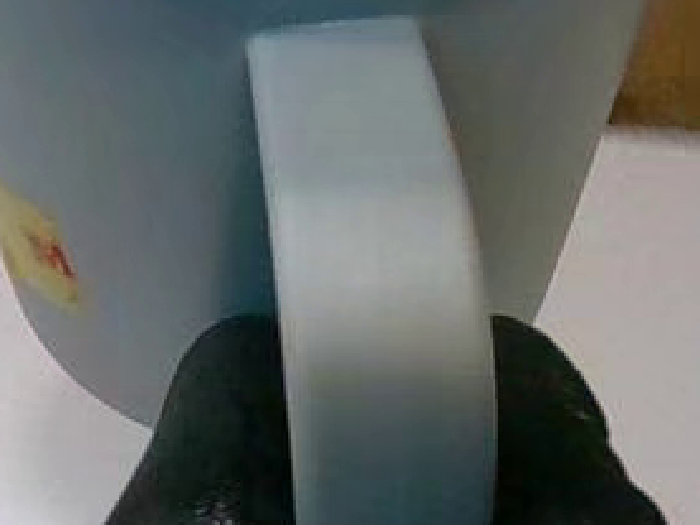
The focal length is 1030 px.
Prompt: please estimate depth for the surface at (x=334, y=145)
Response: That's 67 mm.

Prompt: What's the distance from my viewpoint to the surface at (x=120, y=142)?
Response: 87 mm or so.

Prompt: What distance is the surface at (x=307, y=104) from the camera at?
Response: It's 70 mm away.

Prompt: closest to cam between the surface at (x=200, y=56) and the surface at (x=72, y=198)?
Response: Pretty sure it's the surface at (x=200, y=56).

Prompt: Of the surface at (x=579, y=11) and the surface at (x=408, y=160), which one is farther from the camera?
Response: The surface at (x=579, y=11), it's more distant.

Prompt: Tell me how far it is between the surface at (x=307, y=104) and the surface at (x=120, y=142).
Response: Straight line: 25 mm.

